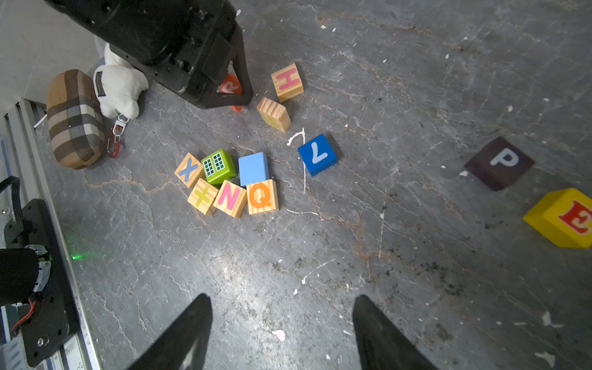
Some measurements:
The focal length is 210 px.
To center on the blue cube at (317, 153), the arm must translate right.
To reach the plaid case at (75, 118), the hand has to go left.
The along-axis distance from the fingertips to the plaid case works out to twenty-three centimetres.
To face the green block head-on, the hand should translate seven centimetres left and zero centimetres up.
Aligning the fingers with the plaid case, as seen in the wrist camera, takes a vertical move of four centimetres up.
